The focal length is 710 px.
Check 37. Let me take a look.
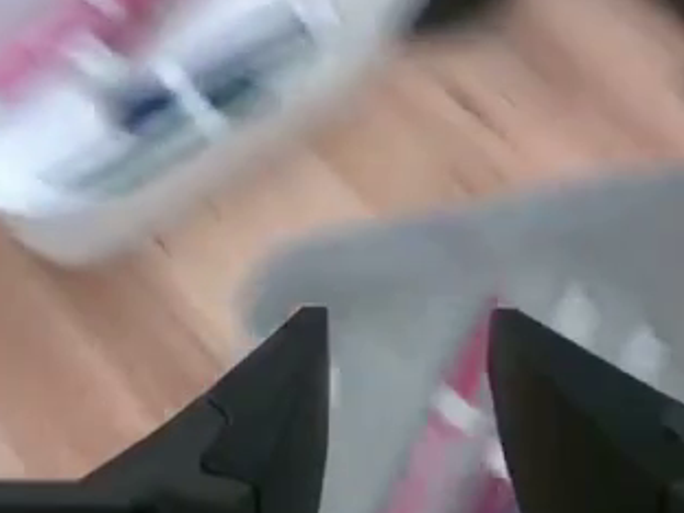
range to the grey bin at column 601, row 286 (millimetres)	329
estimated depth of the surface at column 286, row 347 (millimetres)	91
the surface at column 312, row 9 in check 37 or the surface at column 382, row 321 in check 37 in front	surface at column 382, row 321 in check 37
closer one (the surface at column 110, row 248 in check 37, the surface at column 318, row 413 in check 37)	surface at column 318, row 413 in check 37
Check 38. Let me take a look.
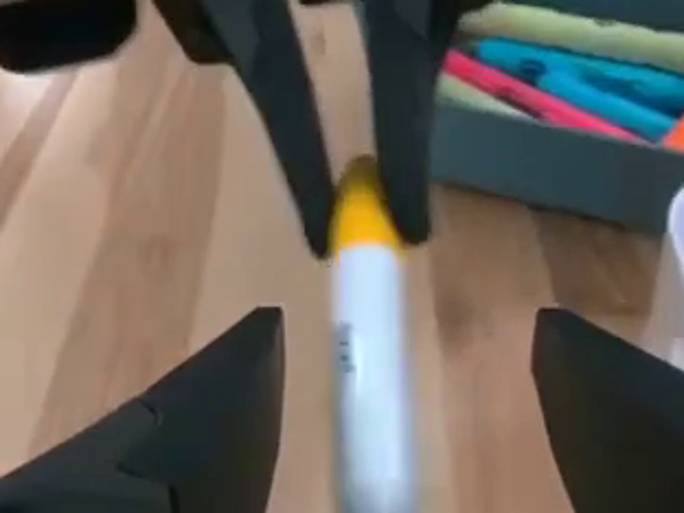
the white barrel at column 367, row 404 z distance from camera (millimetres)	98
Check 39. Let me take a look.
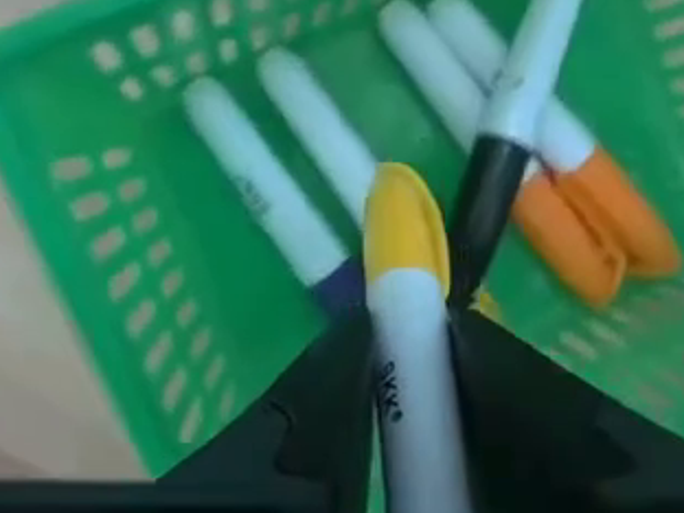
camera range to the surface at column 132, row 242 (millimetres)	139
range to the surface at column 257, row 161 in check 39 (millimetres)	152
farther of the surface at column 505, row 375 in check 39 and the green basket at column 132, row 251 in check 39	green basket at column 132, row 251 in check 39
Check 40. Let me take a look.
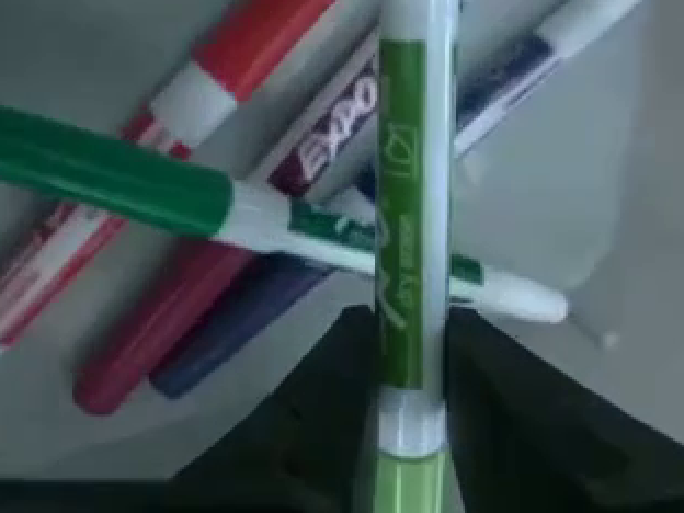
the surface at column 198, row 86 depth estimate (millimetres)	127
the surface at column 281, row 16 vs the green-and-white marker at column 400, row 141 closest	green-and-white marker at column 400, row 141
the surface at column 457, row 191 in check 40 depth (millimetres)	164
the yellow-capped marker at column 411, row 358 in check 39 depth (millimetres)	95
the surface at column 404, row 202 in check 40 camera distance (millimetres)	94
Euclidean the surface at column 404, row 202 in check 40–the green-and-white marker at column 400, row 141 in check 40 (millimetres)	8
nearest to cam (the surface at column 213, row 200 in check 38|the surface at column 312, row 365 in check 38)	surface at column 312, row 365 in check 38
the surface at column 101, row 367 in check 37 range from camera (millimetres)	292
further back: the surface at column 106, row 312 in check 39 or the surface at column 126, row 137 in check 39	surface at column 126, row 137 in check 39
